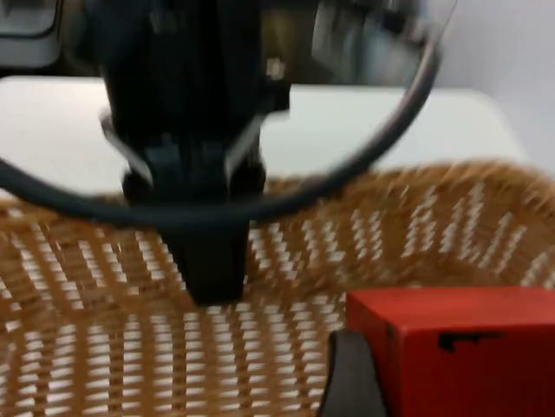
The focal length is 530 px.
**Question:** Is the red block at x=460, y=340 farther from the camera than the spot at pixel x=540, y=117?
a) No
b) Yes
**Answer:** a)

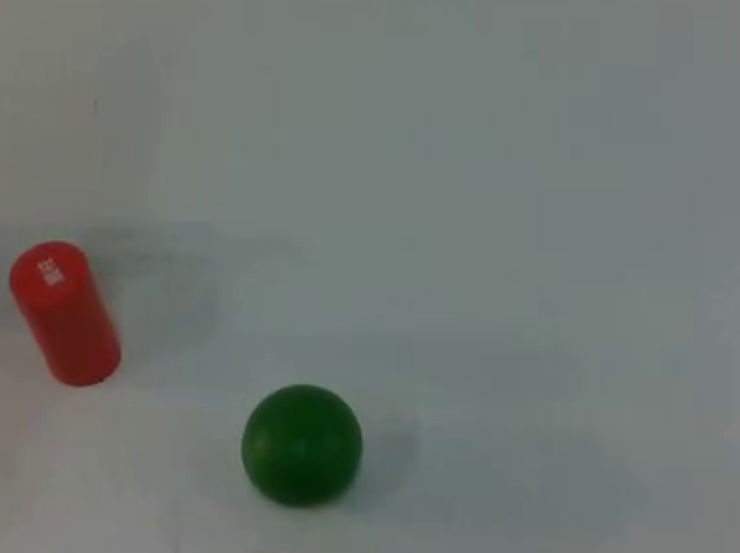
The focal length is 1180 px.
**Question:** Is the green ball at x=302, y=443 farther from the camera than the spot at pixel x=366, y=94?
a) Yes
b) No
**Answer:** b)

